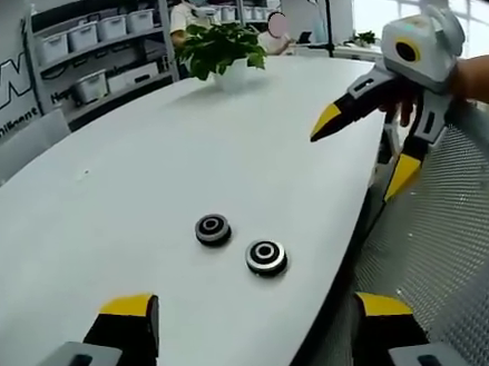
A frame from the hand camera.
Query: From where this photo was taken, how far away is the small metal wheel near x=266, y=258, in centimetres?
Result: About 23 centimetres
Query: I'm about to grab the small metal wheel near x=266, y=258. How wide is it, in centimetres?
Result: About 4 centimetres
